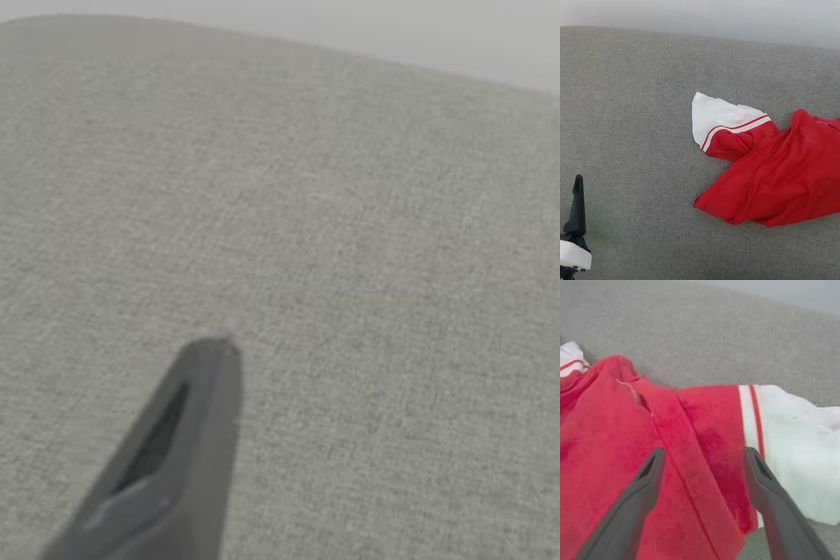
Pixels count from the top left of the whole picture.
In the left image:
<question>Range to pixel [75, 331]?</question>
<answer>28.7 centimeters</answer>
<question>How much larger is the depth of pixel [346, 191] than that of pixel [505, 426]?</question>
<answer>9.0 centimeters</answer>
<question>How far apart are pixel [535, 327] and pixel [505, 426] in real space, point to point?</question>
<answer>4.2 centimeters</answer>
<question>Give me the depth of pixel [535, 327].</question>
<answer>28.0 centimeters</answer>
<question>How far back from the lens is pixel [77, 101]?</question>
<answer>40.0 centimeters</answer>
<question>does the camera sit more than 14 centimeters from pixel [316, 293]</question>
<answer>yes</answer>
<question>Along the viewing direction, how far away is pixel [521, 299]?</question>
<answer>28.9 centimeters</answer>
